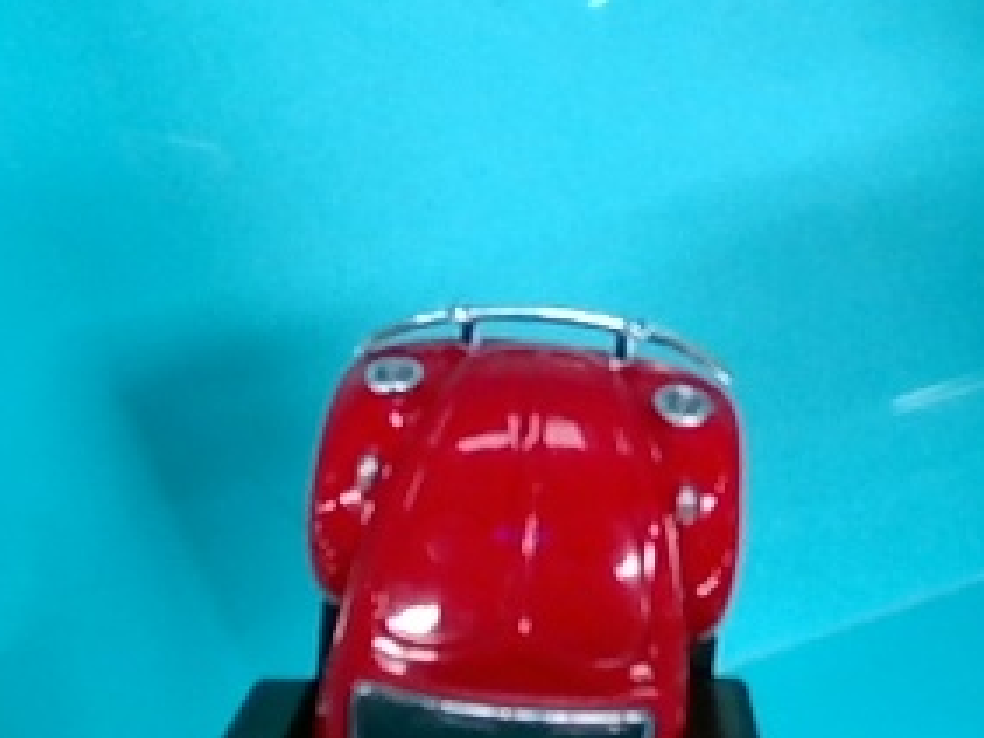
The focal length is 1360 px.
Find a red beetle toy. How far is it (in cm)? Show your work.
Location: (527, 484)
Edge pixels: (318, 695), (685, 722)
Apparent span = √((685 − 318)² + (722 − 695)²) = 368 px
Actual span ≈ 3.5 cm
Depth = focal length × actual span / apparent span = 1360 × 3.5 / 368 = 12.9 cm
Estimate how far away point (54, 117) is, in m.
0.240
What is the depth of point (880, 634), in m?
0.303
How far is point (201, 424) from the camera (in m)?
0.265
